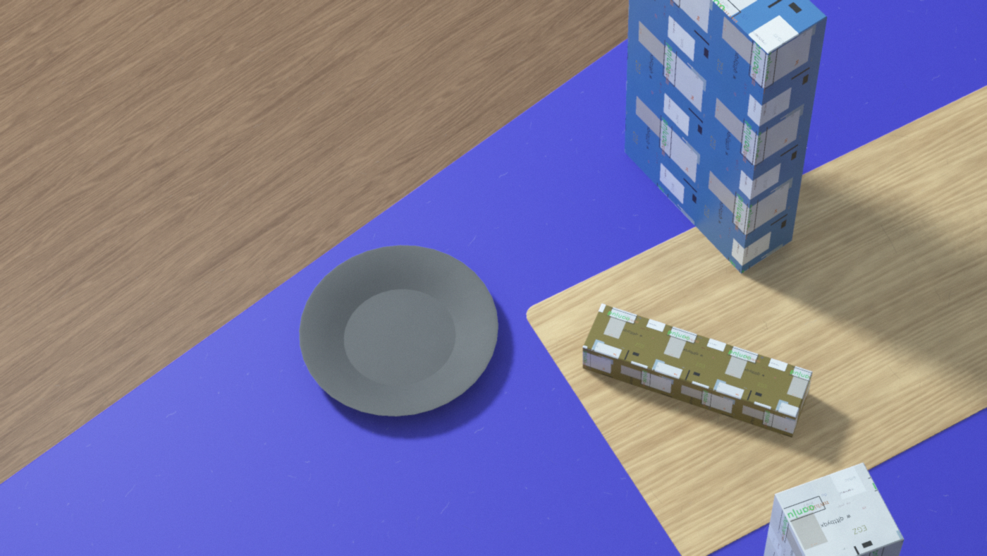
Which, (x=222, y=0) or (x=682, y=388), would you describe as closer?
(x=682, y=388)

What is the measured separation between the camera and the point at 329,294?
1.789 metres

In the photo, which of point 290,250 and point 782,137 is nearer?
point 782,137

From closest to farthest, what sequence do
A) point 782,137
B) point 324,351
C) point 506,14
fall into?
point 782,137, point 324,351, point 506,14

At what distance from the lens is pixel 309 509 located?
5.544 feet

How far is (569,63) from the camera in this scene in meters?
2.982

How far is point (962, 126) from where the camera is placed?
1.878 m

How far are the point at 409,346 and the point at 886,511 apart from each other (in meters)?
0.491

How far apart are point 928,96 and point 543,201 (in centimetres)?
38.8

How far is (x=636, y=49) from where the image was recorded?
173.2cm

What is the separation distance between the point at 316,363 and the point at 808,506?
1.610 ft

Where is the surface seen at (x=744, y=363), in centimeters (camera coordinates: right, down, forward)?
(21.6, 7.3, 170.4)

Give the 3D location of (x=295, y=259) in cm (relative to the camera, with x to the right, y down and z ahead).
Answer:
(-28.2, -2.7, 281.2)

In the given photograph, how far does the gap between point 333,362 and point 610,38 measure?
1.364m

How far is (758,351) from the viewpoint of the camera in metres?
1.754

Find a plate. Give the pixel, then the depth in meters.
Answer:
(398, 330), 1.777 meters

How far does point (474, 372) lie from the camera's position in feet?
5.696

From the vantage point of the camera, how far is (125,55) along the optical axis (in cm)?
302.5
